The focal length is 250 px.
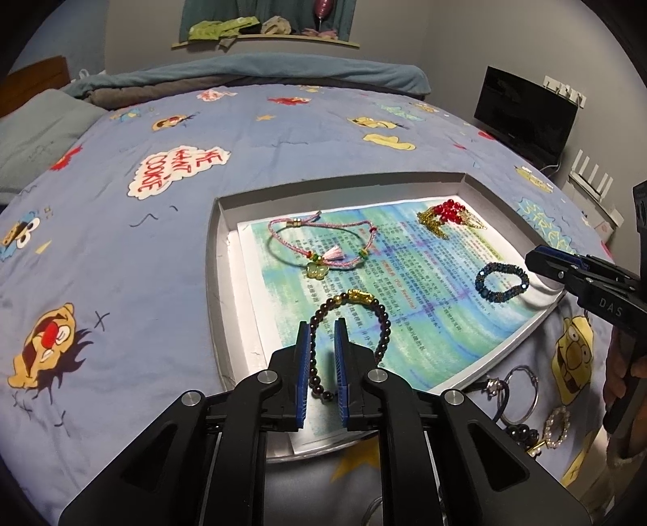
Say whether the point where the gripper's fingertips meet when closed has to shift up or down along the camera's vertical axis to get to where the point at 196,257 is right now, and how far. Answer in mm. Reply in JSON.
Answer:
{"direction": "up", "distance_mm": 43}

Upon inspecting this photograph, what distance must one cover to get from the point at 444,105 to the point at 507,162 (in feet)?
5.604

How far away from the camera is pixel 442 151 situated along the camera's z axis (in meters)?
0.429

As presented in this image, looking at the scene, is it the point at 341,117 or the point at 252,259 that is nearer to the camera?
the point at 252,259

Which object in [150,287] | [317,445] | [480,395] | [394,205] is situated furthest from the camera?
[394,205]

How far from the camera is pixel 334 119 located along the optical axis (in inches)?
19.03

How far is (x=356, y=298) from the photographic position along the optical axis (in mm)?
166

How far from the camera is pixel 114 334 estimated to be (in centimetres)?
13.1

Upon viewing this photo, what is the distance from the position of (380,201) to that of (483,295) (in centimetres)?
14.0

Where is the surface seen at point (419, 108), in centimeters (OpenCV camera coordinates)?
(37.5, -61.8, 77.3)

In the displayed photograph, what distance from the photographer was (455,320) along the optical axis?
0.160 m

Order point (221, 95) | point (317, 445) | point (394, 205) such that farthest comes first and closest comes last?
1. point (221, 95)
2. point (394, 205)
3. point (317, 445)

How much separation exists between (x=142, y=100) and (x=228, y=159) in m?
0.865

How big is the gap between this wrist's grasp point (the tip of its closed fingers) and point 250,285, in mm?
68

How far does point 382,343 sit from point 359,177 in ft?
0.511

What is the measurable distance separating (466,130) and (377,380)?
0.917 meters

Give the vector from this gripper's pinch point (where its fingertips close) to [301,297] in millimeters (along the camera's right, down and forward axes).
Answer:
(-14, -14, 36)

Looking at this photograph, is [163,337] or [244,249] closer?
[163,337]

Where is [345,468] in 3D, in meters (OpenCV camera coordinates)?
(0.011, 0.104, 0.098)

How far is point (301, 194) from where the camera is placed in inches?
8.51

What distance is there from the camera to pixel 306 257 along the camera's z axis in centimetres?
19.1

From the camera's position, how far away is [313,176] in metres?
0.286

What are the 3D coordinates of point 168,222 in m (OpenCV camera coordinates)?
(-0.152, -0.044, 0.209)

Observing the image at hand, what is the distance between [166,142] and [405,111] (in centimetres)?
70.7

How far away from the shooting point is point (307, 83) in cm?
87.8

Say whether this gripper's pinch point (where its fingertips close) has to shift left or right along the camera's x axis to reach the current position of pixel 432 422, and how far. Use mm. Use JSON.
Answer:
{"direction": "right", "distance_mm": 34}
